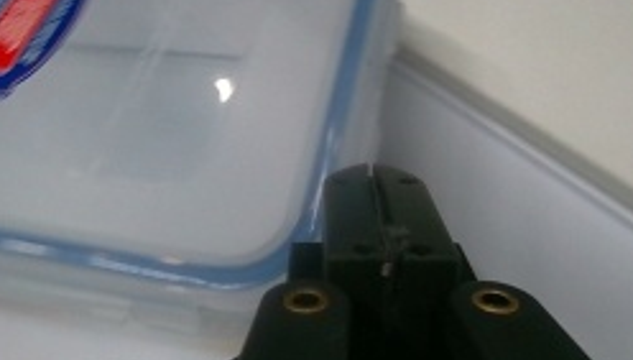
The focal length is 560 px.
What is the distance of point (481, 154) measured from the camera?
0.620 ft

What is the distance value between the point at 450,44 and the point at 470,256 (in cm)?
8.2

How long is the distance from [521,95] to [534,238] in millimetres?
50

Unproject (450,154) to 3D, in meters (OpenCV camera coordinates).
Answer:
(0.046, -0.009, 0.190)

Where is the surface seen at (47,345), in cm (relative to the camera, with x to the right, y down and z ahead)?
(-8.2, 5.0, 16.7)

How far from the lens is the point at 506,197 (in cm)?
17.9

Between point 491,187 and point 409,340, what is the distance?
0.114 m

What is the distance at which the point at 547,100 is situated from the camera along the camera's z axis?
0.613ft

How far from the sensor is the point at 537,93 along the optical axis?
18.9 cm

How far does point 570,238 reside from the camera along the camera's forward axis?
0.554 ft

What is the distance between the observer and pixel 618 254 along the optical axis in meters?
0.165

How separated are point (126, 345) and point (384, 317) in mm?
113

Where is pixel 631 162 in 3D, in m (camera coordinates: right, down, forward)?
(0.097, -0.005, 0.171)

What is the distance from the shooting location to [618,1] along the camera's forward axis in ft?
0.676

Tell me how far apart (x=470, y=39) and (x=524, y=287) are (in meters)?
0.094

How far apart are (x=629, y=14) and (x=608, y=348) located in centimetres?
12.3

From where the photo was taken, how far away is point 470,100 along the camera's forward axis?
7.74 inches

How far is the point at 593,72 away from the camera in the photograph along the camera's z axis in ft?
0.624
